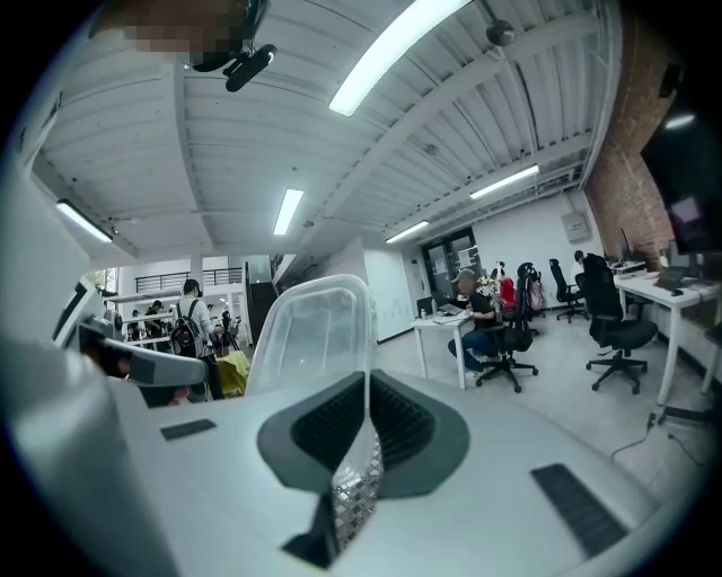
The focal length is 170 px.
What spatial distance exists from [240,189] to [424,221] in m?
3.202

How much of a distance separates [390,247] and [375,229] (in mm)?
877

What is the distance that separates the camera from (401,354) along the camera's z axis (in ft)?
9.707

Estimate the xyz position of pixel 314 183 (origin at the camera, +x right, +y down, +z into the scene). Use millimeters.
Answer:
(-748, -1458, 2121)

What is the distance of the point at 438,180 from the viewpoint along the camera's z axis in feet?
8.231

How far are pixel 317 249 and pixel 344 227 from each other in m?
1.276

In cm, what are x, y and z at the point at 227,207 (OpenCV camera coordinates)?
(-213.8, -119.7, 201.8)

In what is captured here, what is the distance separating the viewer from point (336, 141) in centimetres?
151.4

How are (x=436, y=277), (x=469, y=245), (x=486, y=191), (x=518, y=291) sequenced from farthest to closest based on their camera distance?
(x=436, y=277)
(x=469, y=245)
(x=486, y=191)
(x=518, y=291)

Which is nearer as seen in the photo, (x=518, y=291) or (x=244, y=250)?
(x=518, y=291)

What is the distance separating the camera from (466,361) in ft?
5.244

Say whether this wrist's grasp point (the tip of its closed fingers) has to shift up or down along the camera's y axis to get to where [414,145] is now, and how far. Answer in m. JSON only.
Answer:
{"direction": "up", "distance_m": 1.819}

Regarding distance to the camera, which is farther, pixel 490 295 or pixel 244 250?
pixel 244 250

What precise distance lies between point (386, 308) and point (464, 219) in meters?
3.096

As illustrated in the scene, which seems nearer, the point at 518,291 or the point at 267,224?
the point at 518,291

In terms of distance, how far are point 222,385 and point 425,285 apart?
537.3 centimetres

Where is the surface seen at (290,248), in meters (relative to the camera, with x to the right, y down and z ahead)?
(-1.855, -0.911, 3.840)

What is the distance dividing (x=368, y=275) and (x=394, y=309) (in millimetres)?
1154

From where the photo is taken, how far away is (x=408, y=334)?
169.76 inches

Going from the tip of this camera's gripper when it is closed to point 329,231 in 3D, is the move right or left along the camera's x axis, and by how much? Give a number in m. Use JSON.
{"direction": "left", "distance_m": 0.848}

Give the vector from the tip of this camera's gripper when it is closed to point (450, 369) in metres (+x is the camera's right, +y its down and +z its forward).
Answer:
(1.094, 1.031, 1.839)

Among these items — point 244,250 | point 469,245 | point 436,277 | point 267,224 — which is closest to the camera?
point 267,224

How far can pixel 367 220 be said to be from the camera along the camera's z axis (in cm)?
360.9

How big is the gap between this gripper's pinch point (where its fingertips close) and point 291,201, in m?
2.213

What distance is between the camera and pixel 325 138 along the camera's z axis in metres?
1.436

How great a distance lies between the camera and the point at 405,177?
234.6 cm

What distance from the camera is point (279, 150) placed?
1.429 m
